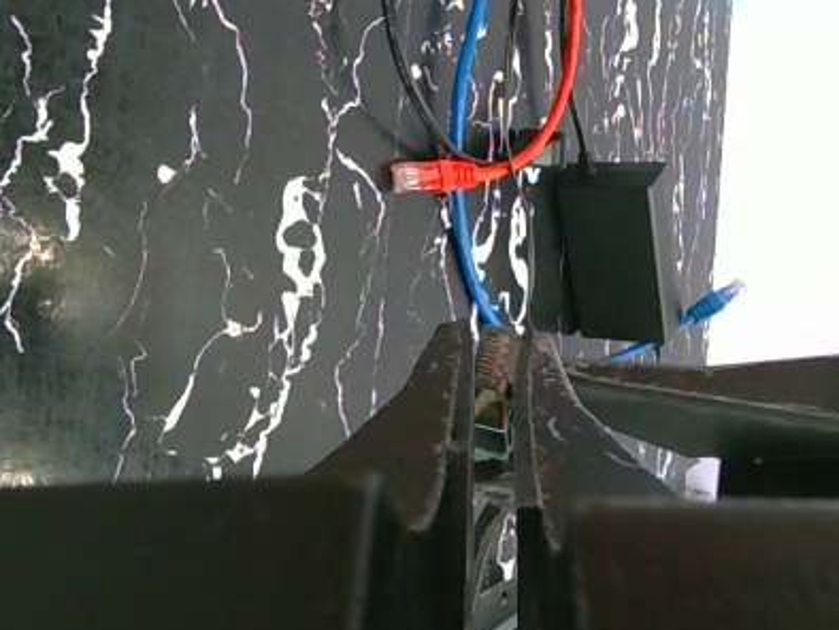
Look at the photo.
### how much to nudge the hand left or right for the black switch box @ x=616, y=203
In inches, please. Leave out the unit. Use signs: + is right.
2.3

### Would the gripper still be short of the black switch box @ x=616, y=203 after advancing 20 inches in the direction it points? Reply YES or NO.
NO

